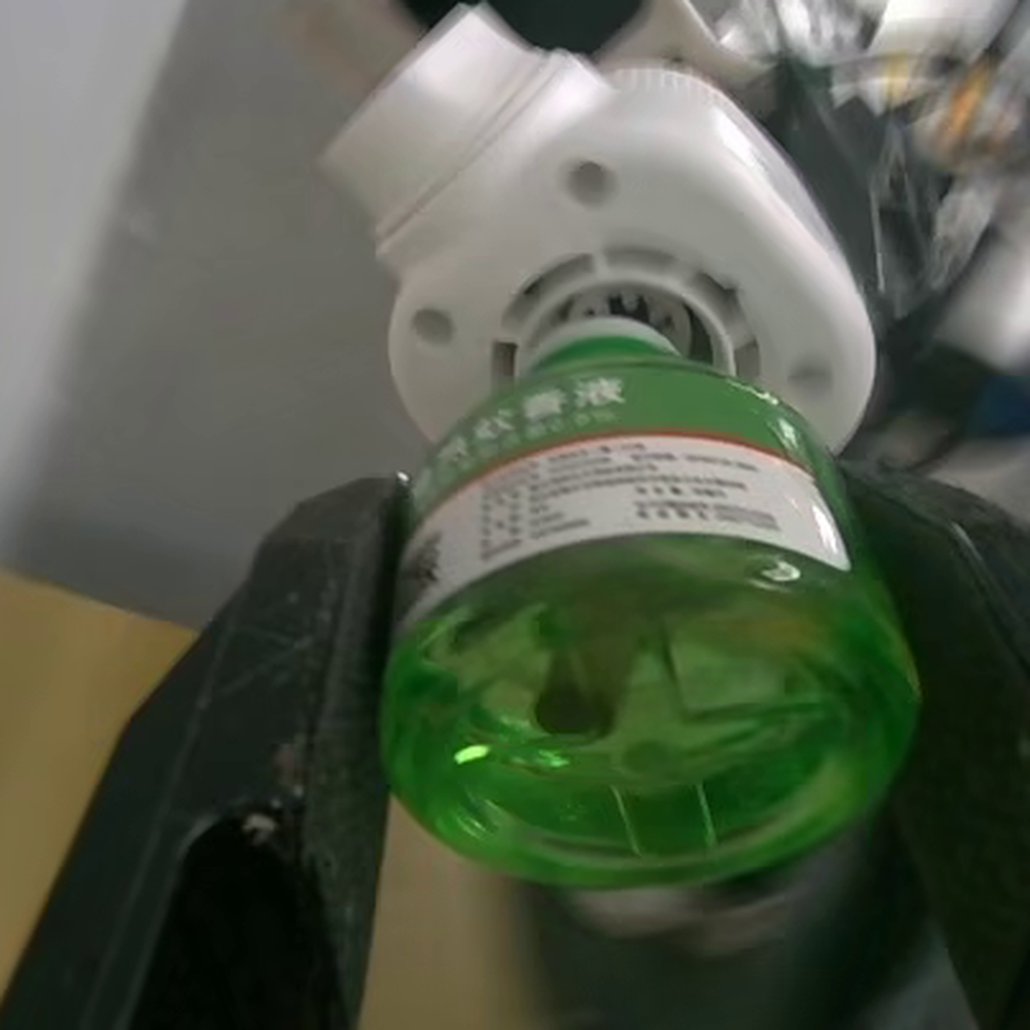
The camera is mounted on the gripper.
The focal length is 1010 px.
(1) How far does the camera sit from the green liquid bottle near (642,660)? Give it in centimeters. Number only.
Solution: 7.3
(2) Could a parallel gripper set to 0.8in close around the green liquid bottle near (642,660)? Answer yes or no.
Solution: no
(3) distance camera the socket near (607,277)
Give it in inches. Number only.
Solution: 4.6
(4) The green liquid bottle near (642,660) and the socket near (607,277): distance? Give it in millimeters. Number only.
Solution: 55
